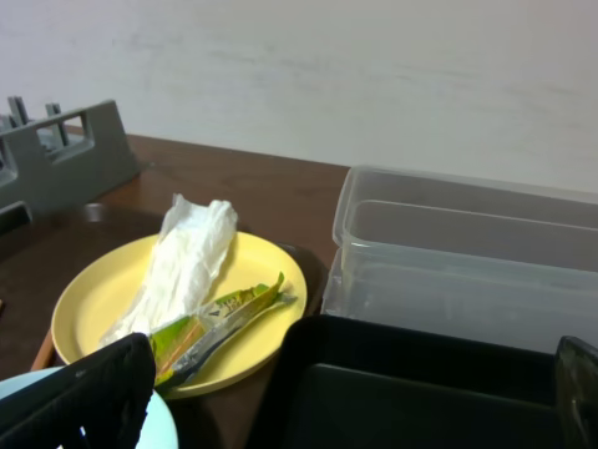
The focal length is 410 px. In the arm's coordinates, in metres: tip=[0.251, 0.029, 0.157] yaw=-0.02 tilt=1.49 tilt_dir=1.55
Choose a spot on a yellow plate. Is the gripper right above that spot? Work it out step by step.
Yellow plate: pixel (97, 294)
Going straight down, the gripper lands: below the image
Offset right in the image ≈ -0.197 m
Offset up in the image ≈ 0.188 m
Image right, in the arm's axes = (cos(yaw), sin(yaw)) = (cos(-0.02), sin(-0.02)) = (1.000, -0.020)
Image up, in the arm's axes = (-sin(yaw), cos(yaw)) = (0.020, 1.000)
Move = offset right × image right + offset up × image up = -0.197 × (1.000, -0.020) + 0.188 × (0.020, 1.000) = (-0.193, 0.192) m
New position = tip + move = (0.251, 0.029) + (-0.193, 0.192) = (0.058, 0.221) m
Distance to move = √((-0.193)² + 0.192²) = 0.272 m
Lined up (within 0.02 m)? 0.272 ≥ 0.02, so no
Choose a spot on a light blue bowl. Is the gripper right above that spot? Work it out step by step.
Light blue bowl: pixel (156, 425)
Going straight down, the gripper lands: below the image
Offset right in the image ≈ -0.091 m
Offset up in the image ≈ 0.061 m
Image right, in the arm's axes = (cos(yaw), sin(yaw)) = (cos(-0.02), sin(-0.02)) = (1.000, -0.020)
Image up, in the arm's axes = (-sin(yaw), cos(yaw)) = (0.020, 1.000)
Move = offset right × image right + offset up × image up = -0.091 × (1.000, -0.020) + 0.061 × (0.020, 1.000) = (-0.090, 0.063) m
New position = tip + move = (0.251, 0.029) + (-0.090, 0.063) = (0.161, 0.092) m
Distance to move = √((-0.090)² + 0.063²) = 0.110 m
Lined up (within 0.02 m)? 0.110 ≥ 0.02, so no
